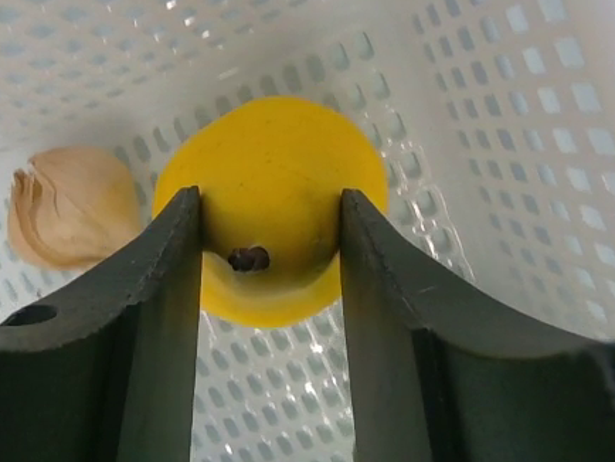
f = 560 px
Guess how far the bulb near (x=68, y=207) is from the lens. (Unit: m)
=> 0.187 m
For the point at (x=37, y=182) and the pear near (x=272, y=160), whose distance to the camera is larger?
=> the point at (x=37, y=182)
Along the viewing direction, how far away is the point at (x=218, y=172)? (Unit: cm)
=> 13.4 cm
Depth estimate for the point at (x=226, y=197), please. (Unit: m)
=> 0.130 m
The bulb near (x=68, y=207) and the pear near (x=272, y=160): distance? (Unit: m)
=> 0.092 m
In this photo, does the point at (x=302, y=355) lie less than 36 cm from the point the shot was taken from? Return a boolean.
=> true
